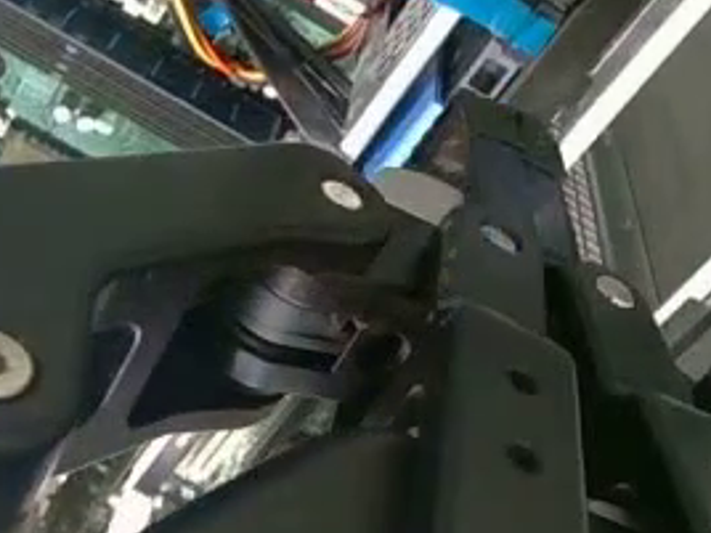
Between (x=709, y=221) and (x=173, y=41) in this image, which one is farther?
(x=173, y=41)

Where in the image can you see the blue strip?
(407, 120)

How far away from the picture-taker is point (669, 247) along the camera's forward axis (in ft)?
0.968

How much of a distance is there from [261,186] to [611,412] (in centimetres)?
4.2

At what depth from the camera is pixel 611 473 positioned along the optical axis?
106mm

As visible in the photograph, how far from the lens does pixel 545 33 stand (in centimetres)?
21.1

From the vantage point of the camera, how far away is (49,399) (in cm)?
7.2

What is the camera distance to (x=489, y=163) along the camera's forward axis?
0.142 meters

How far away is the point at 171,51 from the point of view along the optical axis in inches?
14.22

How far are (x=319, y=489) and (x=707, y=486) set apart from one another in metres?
0.035

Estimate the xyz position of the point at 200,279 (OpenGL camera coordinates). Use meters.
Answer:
(-0.014, -0.001, -0.099)

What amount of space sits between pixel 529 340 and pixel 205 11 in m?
0.252

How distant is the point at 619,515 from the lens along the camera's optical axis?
0.095m

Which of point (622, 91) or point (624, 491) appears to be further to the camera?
point (622, 91)

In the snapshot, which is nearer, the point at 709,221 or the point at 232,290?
the point at 232,290

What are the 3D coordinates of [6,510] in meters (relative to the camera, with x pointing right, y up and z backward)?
(-0.023, -0.016, -0.072)

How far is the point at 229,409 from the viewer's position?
0.354ft

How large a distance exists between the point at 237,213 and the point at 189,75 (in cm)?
27.0
